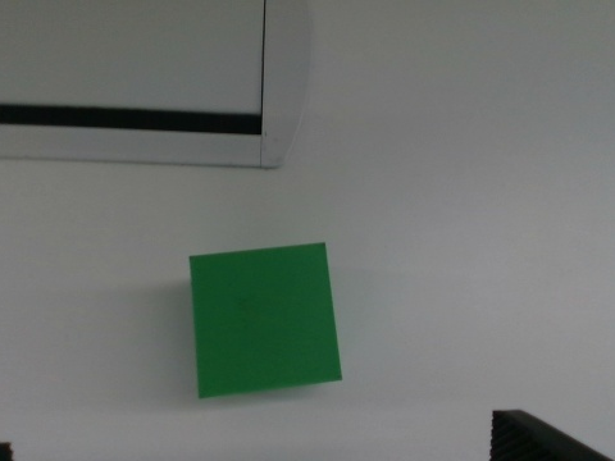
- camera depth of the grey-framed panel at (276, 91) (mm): 274
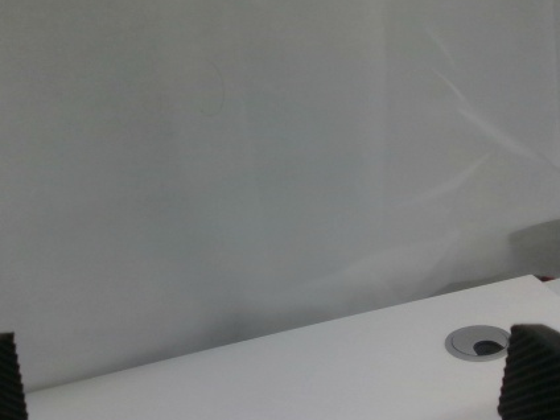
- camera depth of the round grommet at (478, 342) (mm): 538
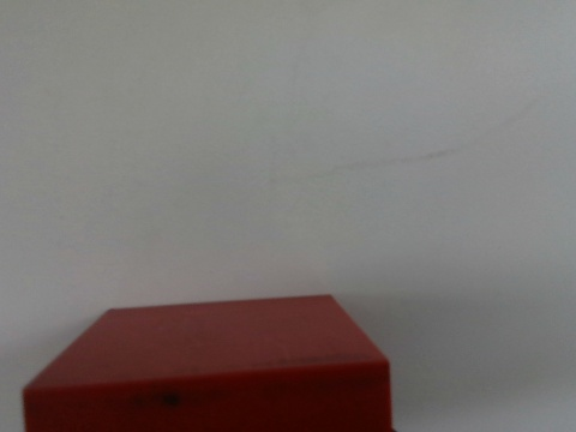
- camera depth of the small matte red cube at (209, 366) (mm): 88
